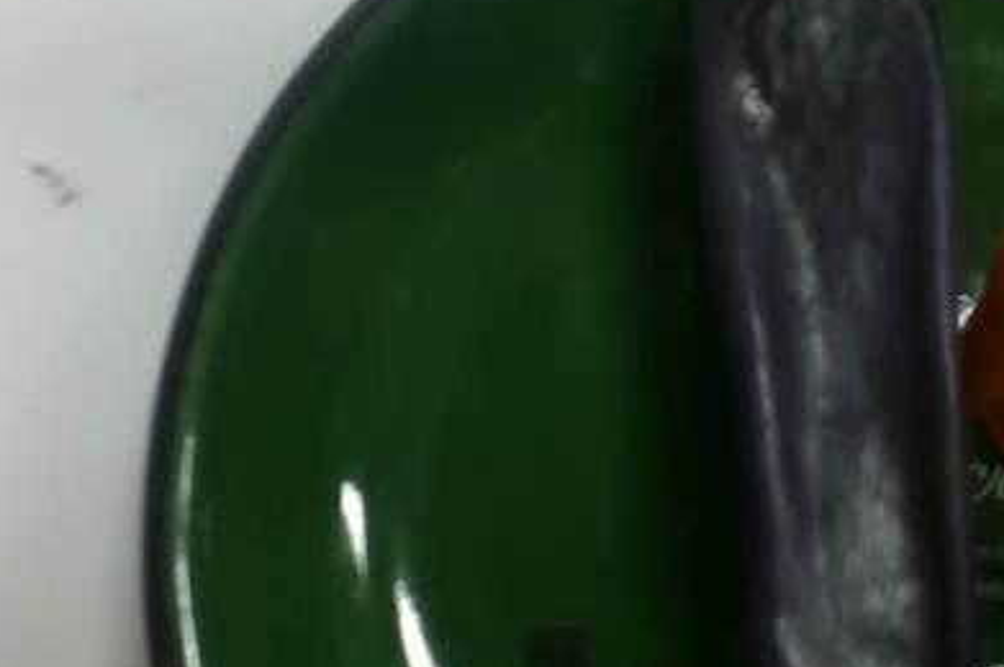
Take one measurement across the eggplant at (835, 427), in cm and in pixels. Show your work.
Physical size: about 3.0 cm
Edges: (742, 433), (960, 419)
Size in the image = sqrt((960 - 742)^2 + (433 - 419)^2) = 218 px
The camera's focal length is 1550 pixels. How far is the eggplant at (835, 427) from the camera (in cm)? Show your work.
Depth = focal length * physical size / size in the image = 1550 * 3.0 / 218 = 21.3 cm
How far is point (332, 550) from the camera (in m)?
0.233
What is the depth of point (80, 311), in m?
0.261
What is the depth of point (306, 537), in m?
0.231
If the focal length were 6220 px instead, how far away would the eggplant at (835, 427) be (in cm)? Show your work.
Depth = focal length * physical size / size in the image = 6220 * 3.0 / 218 = 85.6 cm
